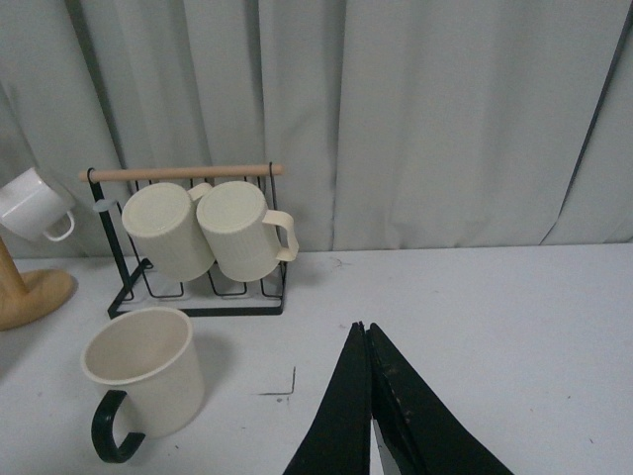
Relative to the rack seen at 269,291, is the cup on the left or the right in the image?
left
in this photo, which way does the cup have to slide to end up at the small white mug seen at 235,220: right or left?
right
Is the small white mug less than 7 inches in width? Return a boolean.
true
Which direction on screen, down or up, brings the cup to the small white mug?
up
